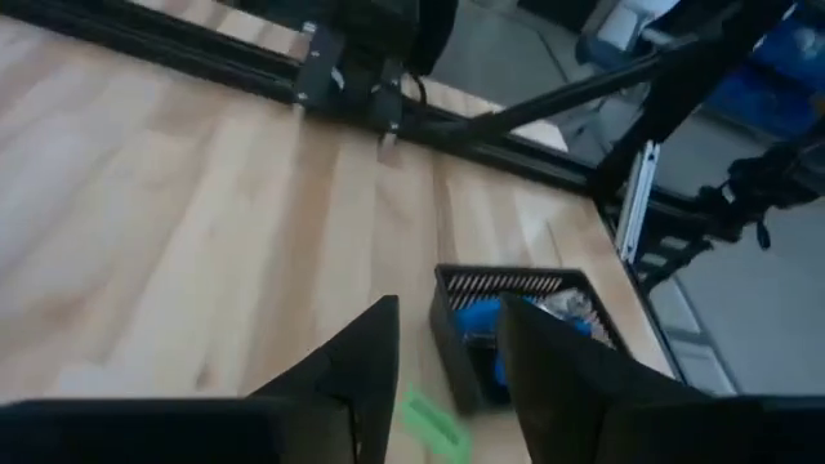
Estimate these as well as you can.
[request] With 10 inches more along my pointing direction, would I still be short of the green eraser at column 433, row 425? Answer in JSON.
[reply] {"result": false}
